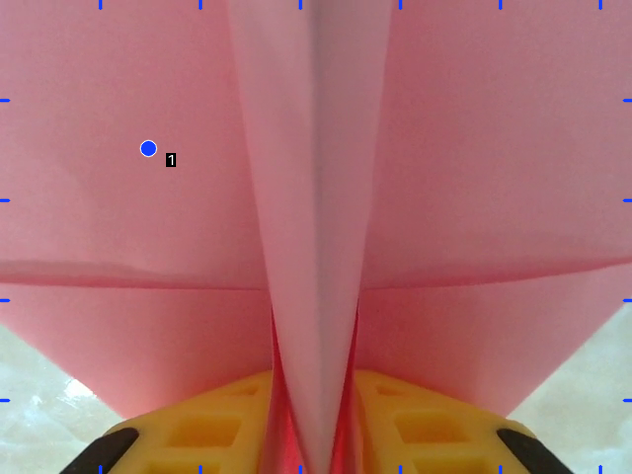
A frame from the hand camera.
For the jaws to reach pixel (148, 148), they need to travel 0.034 meters to the left, 0.056 meters up and 0.008 meters forward.
